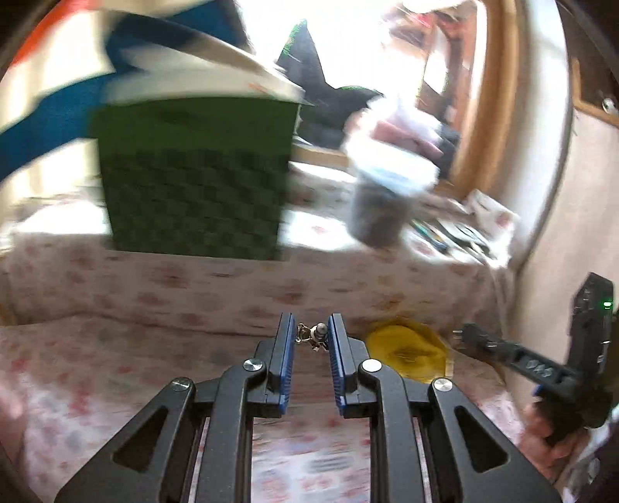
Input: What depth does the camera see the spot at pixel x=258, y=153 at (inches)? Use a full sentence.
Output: Relative to the camera, the spot at pixel x=258, y=153 sits at a depth of 5.5in.
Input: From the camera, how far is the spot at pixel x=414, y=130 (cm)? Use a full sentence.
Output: Measured from the camera, the spot at pixel x=414, y=130 is 34.5cm away.
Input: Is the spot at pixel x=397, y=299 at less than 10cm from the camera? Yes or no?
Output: No
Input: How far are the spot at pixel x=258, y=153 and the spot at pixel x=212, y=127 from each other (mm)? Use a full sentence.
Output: The spot at pixel x=258, y=153 and the spot at pixel x=212, y=127 are 35mm apart.
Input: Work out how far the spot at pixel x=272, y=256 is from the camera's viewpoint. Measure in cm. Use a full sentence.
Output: Measured from the camera, the spot at pixel x=272, y=256 is 19.6cm away.
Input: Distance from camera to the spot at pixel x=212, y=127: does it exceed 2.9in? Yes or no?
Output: Yes
